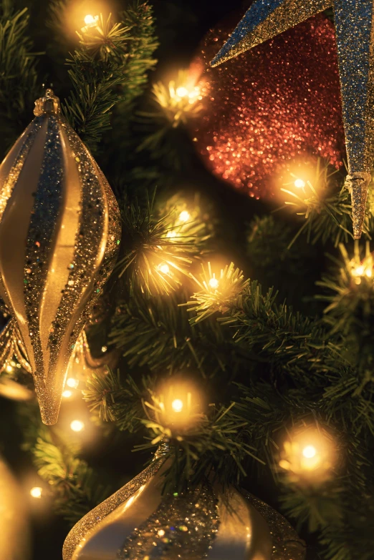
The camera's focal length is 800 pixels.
Prompt: Does the red glitter ornament @ x=271, y=107 fit in 47 millimetres of space side to side? (yes/no)
Response: no

Prompt: Could you estimate how far the red glitter ornament @ x=271, y=107 is from the camera? No need to be exact.
Response: roughly 336 millimetres

